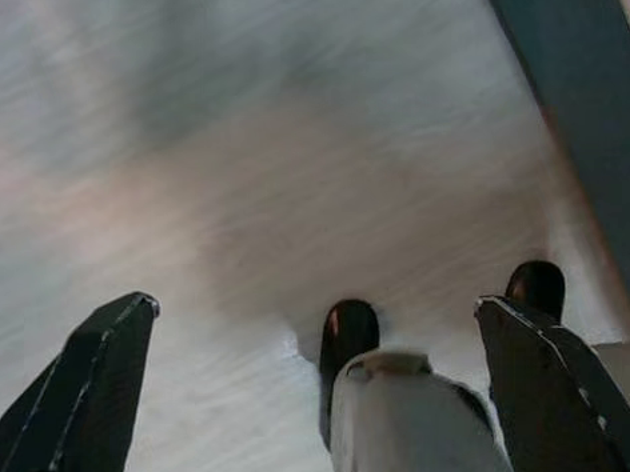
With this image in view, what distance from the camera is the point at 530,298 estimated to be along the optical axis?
0.600 m

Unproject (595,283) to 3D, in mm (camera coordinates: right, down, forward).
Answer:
(319, 54, 637)

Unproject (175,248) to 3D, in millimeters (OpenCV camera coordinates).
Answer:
(-162, 15, 628)

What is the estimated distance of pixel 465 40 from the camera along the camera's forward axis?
2.052 ft

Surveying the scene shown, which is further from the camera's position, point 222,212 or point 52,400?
point 222,212

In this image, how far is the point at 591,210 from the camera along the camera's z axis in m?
0.639

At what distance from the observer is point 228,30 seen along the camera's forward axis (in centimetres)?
62.4

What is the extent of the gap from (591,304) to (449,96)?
0.287 meters

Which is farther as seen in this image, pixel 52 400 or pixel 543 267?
pixel 543 267

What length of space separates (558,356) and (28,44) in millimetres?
697

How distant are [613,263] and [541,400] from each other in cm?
63.7

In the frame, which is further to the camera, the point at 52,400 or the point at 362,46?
the point at 362,46

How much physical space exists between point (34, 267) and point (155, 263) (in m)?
0.141

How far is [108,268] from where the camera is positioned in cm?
62.7

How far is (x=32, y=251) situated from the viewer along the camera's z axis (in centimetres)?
61.6

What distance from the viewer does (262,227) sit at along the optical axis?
0.626m

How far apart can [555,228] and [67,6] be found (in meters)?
0.619

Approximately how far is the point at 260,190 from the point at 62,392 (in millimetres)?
556

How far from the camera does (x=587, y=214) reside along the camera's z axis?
63.7 centimetres

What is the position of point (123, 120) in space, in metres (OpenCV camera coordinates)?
(-0.224, -0.135, 0.627)

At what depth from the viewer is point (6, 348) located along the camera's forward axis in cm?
62.1
